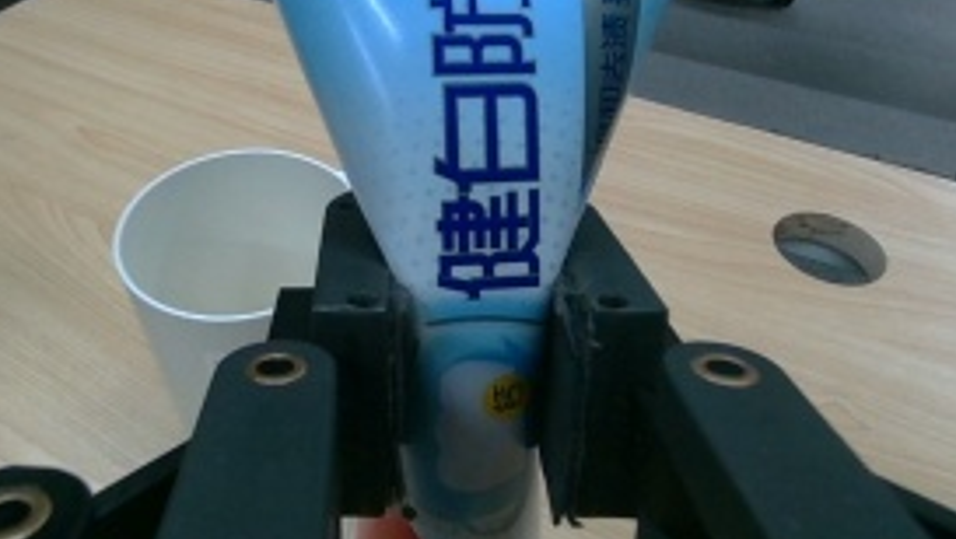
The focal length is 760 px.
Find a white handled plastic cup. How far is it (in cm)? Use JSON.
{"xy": [215, 243], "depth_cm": 27.2}
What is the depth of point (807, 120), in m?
1.498
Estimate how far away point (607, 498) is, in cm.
8.0
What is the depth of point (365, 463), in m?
0.081
